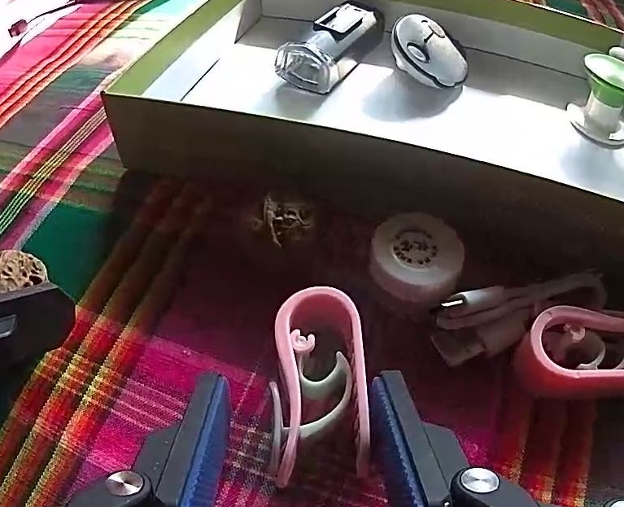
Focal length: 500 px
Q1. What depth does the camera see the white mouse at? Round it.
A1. ~21 centimeters.

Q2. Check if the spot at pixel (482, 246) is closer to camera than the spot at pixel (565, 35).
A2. Yes.

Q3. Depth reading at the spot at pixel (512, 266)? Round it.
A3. ~15 centimeters.

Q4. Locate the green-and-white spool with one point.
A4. (608, 98)

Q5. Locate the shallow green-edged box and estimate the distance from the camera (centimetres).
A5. (380, 146), 14 centimeters

